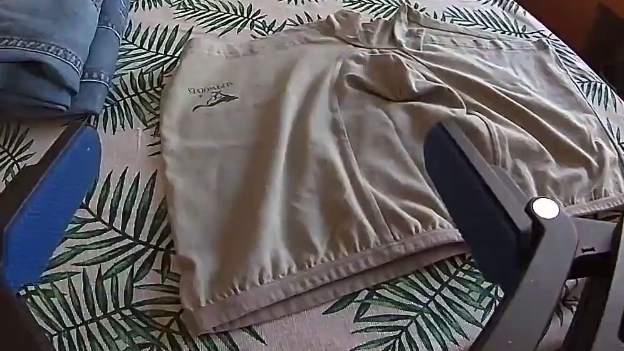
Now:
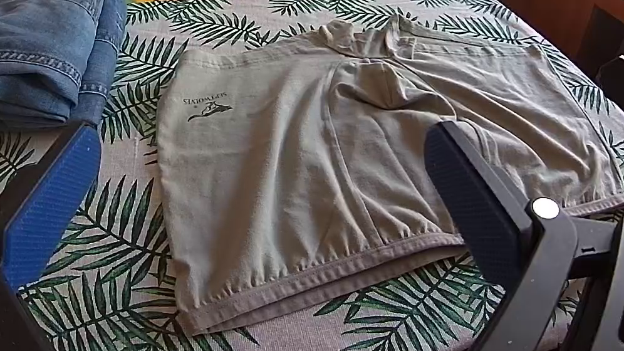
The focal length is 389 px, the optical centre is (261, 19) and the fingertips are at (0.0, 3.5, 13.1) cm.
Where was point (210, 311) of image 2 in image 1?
[216, 310]
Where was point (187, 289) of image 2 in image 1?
[192, 287]
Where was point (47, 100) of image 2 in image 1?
[47, 89]
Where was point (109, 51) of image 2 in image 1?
[112, 38]
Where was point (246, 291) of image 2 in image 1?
[254, 289]
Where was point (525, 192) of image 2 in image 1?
[535, 188]
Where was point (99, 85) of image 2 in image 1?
[101, 73]
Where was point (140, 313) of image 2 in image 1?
[143, 311]
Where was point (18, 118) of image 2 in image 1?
[17, 107]
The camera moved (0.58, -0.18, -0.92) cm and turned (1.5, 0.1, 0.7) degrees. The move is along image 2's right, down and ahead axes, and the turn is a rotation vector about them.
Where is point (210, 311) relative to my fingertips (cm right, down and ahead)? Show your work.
In image 1: (216, 310)
Lens distortion: too large to triangulate
Depth by eye: about 16.3 cm
Right of the camera: about -2.7 cm
Down from the camera: about 15.6 cm
From the fingertips = (right, down, depth) - fingertips = (-2.7, 15.6, 16.3) - (0.0, 3.5, 13.1) = (-2.7, 12.1, 3.2) cm
Would closing now pinch that exact spot? no
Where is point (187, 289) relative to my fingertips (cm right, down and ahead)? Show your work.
In image 1: (192, 287)
Lens distortion: too large to triangulate
Depth by eye: about 17.3 cm
Right of the camera: about -4.0 cm
Down from the camera: about 14.8 cm
From the fingertips = (right, down, depth) - fingertips = (-4.0, 14.8, 17.3) - (0.0, 3.5, 13.1) = (-4.0, 11.3, 4.2) cm
Would closing now pinch that exact spot? no
